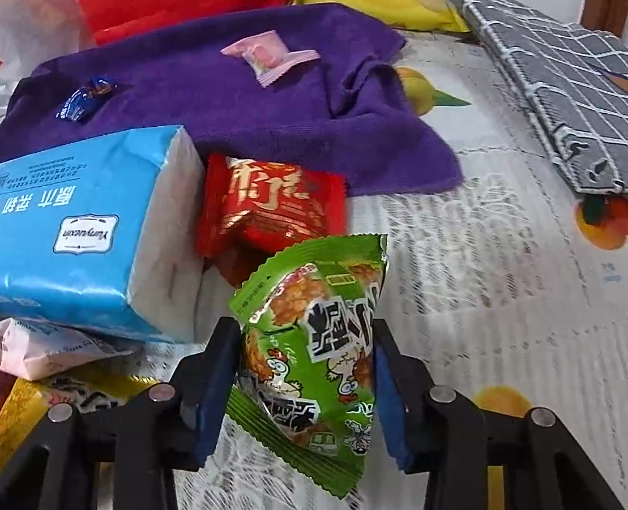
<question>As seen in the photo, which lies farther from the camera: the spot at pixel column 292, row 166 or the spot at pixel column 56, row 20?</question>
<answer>spot at pixel column 56, row 20</answer>
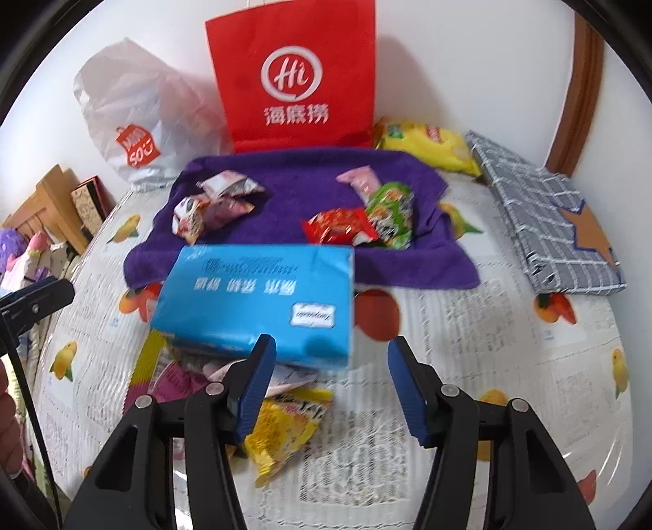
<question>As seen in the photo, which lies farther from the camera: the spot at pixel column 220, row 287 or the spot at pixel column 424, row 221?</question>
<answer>spot at pixel column 424, row 221</answer>
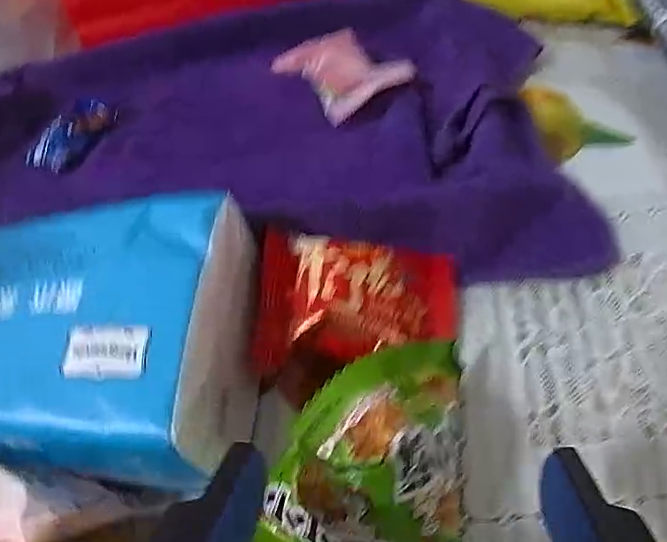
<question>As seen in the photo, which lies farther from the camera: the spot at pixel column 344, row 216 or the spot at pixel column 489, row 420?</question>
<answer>spot at pixel column 344, row 216</answer>
